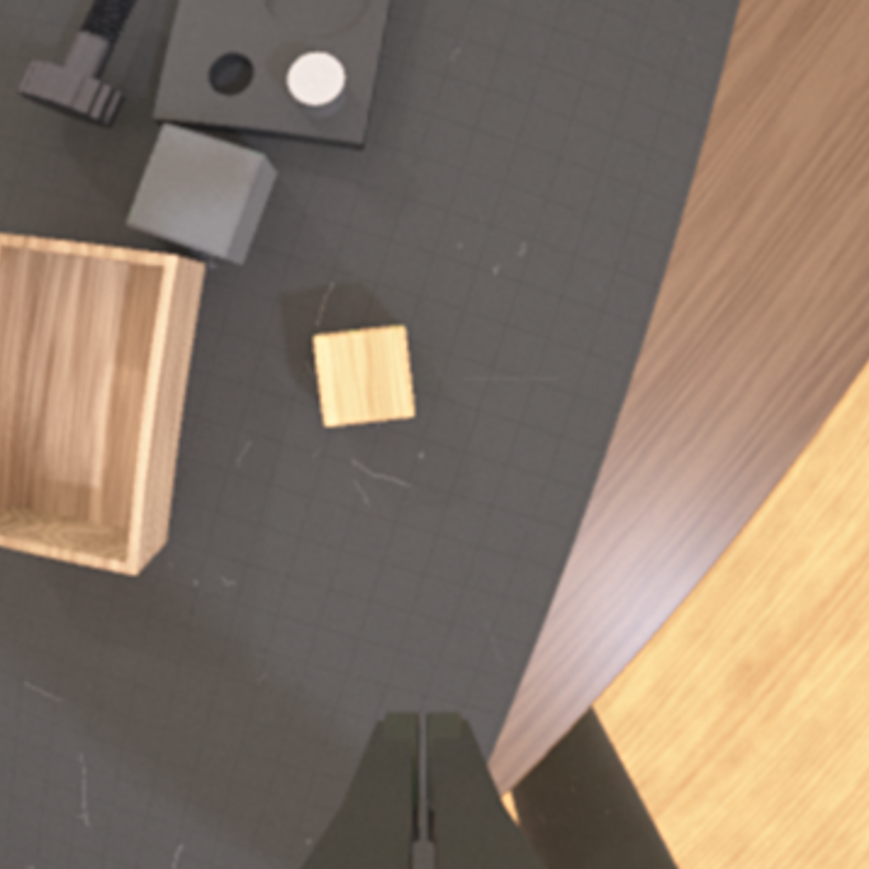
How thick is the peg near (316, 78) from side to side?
About 1.8 cm
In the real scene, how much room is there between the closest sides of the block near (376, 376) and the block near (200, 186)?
About 3.8 cm
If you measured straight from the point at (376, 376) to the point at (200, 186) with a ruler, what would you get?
About 8.4 cm
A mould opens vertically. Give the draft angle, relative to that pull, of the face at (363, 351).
About 90°
